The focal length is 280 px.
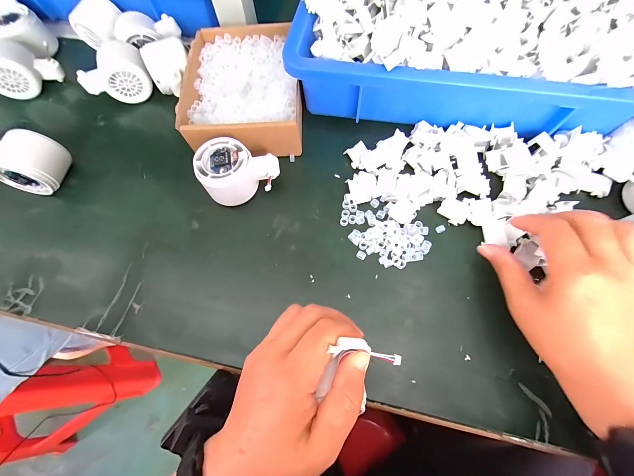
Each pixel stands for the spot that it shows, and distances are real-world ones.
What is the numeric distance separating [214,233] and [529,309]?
0.301m

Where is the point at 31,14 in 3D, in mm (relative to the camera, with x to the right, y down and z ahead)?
(-411, -322, 406)

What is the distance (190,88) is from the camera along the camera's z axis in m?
0.339

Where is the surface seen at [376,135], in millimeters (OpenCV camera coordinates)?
(74, -127, 350)

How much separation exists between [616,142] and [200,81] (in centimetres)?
47.0

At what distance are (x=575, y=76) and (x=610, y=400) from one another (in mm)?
284

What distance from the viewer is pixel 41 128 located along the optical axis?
40.7 cm

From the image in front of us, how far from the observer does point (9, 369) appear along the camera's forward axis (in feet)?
1.501

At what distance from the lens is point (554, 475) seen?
0.328m

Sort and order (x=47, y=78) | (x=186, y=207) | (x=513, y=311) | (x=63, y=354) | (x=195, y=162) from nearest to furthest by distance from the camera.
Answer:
(x=513, y=311) < (x=195, y=162) < (x=186, y=207) < (x=47, y=78) < (x=63, y=354)

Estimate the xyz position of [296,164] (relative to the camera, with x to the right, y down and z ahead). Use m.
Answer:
(-0.025, -0.090, 0.346)

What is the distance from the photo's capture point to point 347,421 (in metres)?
0.170

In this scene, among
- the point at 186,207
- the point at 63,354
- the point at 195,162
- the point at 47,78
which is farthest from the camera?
the point at 63,354

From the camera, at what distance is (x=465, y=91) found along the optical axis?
0.313 m

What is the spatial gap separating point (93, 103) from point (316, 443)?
50.4 centimetres

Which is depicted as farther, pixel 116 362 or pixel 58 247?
pixel 116 362

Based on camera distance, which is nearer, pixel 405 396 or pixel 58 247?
pixel 405 396

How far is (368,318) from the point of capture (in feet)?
0.893

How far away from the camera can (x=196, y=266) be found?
0.299 metres

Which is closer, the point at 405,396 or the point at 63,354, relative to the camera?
the point at 405,396

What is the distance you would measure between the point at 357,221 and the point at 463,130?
161 millimetres

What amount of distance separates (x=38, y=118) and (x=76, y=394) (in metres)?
0.676

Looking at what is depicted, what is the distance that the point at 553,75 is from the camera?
0.270 meters
